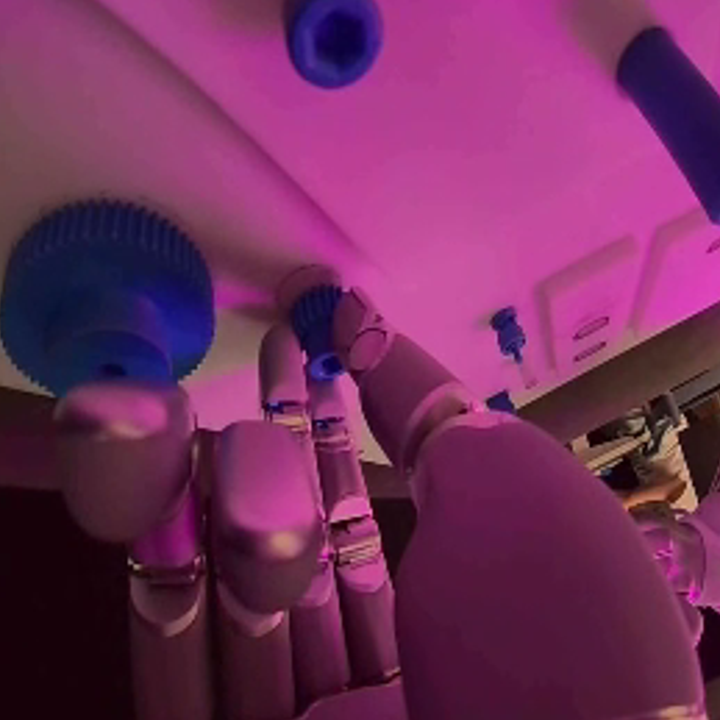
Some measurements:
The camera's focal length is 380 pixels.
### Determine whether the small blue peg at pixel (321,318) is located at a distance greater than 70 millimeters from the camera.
Yep

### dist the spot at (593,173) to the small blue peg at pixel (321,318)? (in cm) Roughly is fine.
Roughly 10 centimeters.

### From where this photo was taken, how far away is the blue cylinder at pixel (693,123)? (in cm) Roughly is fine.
I'd say 5 centimeters.

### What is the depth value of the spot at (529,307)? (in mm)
Roughly 176 millimeters.

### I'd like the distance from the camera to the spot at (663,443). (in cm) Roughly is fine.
Looks like 122 centimeters.

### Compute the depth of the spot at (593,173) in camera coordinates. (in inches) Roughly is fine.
4 inches, roughly.

